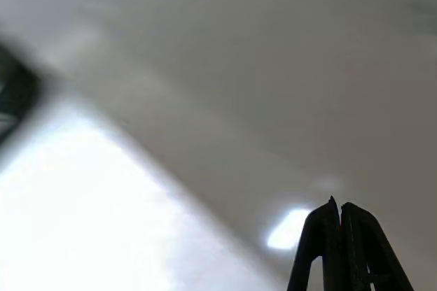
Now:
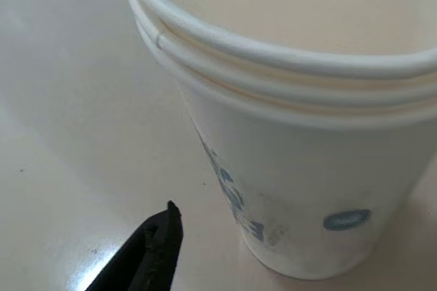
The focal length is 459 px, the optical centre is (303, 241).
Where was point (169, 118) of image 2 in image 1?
[384, 17]
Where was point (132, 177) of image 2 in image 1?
[371, 57]
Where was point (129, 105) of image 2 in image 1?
[356, 18]
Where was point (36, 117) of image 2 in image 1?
[304, 44]
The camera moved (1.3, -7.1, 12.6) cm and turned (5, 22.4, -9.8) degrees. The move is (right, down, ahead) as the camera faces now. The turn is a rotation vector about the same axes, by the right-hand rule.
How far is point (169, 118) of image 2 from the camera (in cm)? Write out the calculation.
In image 1: (384, 17)
Lens distortion: small
With the camera's turn undone = (384, 17) rotated by (-5, -22.4, 9.8) degrees = (236, 67)
Shift in x = 236 - 169 = 67 px
Pixels from centre = 236 - 303 = -67 px
Depth = (focal length · move right - pixels from centre · move ahead) / shift = (459 · 1.3 - (-67) · 12.6) / 67 = (596.7 - (-844.2)) / 67 = 1440.9 / 67 = 21.5 cm
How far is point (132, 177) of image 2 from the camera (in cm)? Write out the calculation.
In image 1: (371, 57)
Lens distortion: small
With the camera's turn undone = (371, 57) rotated by (-5, -22.4, 9.8) degrees = (217, 100)
Shift in x = 217 - 132 = 85 px
Pixels from centre = 217 - 303 = -86 px
Depth = (focal length · move right - pixels from centre · move ahead) / shift = (459 · 1.3 - (-86) · 12.6) / 85 = (596.7 - (-1083.6)) / 85 = 1680.3 / 85 = 19.8 cm
